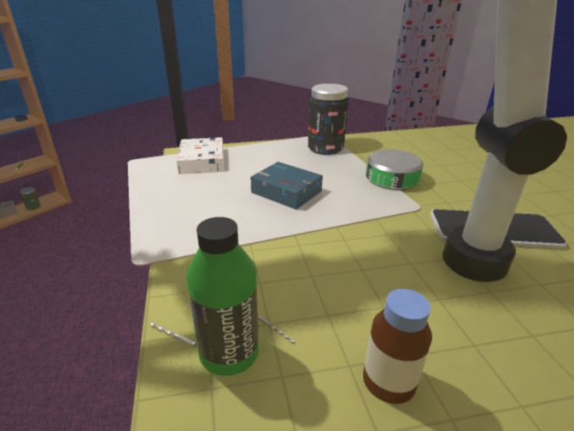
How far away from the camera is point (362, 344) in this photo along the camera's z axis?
1.188 ft

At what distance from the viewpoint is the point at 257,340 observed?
33.8 centimetres

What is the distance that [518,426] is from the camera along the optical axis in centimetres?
30.2

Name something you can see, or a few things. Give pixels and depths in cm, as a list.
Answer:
- jar (327, 118): 68.1 cm
- box (201, 156): 65.1 cm
- bottle (398, 347): 28.2 cm

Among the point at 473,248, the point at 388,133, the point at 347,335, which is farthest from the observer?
the point at 388,133

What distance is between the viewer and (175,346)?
352mm

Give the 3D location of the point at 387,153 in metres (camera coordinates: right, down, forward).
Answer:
(0.162, -0.101, 0.643)

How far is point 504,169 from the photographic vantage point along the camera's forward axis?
382 millimetres

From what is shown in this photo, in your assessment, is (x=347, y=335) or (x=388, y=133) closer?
(x=347, y=335)

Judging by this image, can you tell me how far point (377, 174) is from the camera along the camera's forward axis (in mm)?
607

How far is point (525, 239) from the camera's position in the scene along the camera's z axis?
0.49 meters

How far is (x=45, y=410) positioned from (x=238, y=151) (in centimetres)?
102.7

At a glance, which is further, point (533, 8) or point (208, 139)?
point (208, 139)

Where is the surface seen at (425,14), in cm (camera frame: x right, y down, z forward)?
(86.1, -125.6, 247.8)

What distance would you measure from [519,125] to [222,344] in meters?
0.32

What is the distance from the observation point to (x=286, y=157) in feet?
2.33

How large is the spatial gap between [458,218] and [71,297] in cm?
152.0

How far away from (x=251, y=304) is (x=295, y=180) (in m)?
0.30
